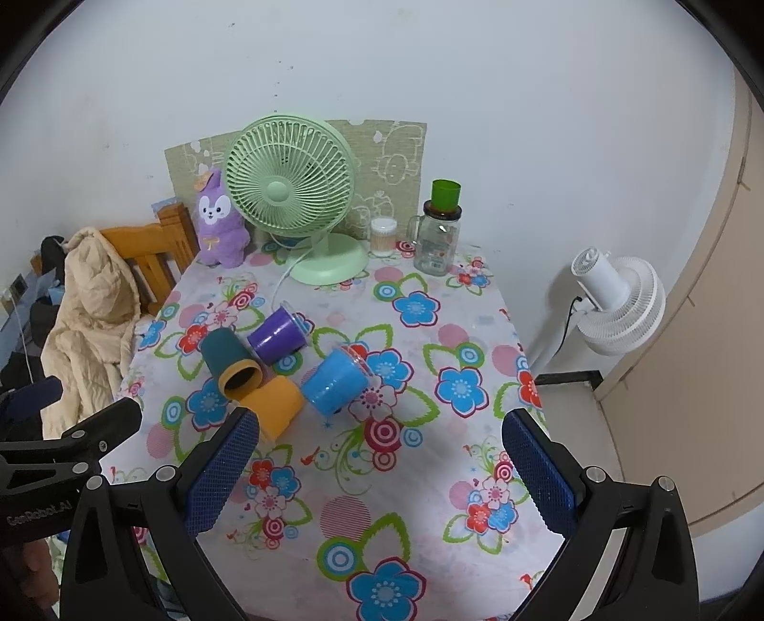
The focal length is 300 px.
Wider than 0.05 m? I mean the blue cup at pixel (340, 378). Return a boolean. True
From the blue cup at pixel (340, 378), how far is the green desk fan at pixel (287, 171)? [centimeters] 29.2 cm
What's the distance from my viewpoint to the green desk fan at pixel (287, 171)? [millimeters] 357 mm
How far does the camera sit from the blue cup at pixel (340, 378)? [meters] 0.353 m
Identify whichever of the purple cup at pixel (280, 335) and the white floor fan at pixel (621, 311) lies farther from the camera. The white floor fan
